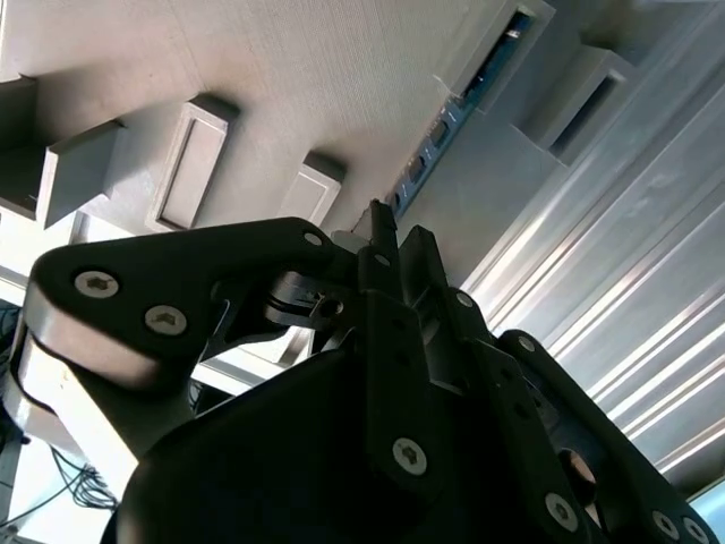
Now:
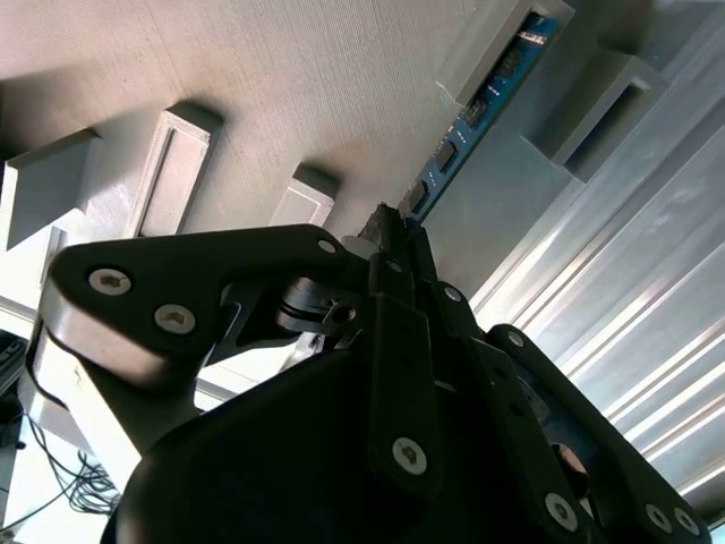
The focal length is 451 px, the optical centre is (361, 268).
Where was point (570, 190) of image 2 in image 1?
[557, 175]
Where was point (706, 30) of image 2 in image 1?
[677, 28]
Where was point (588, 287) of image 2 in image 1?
[575, 267]
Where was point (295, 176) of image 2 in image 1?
[305, 162]
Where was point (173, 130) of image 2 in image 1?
[195, 120]
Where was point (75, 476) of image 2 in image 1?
[79, 470]
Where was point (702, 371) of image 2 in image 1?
[684, 347]
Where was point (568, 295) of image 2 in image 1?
[557, 274]
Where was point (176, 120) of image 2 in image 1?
[197, 111]
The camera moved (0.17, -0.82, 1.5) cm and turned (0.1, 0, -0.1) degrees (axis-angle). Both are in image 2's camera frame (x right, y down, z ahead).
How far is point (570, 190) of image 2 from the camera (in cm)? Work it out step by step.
Match in image 1: (557, 175)
Lens distortion: small
Without the rotation = (557, 175) rotated by (-0.1, 0, 0.1) degrees = (557, 176)
Parallax in y = 176 - 190 = -14 px
Pixels from centre = 176 - 268 = -92 px
Depth = (focal length · move down - pixels from centre · move ahead) / parallax = (451 · (-0.82) - (-92) · 1.5) / (-14) = (-369.82 - (-138)) / (-14) = -231.82 / (-14) = 16.6 cm
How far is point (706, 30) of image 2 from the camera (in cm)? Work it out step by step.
Match in image 1: (677, 28)
Lens distortion: small
Without the rotation = (677, 28) rotated by (-0.1, 0, 0.1) degrees = (677, 30)
Parallax in x = 677 - 706 = -29 px
Pixels from centre = 677 - 361 = 316 px
Depth = (focal length · move right - pixels from centre · move ahead) / parallax = (451 · 0.17 - 316 · 1.5) / (-29) = (76.67 - 474) / (-29) = -397.33 / (-29) = 13.7 cm
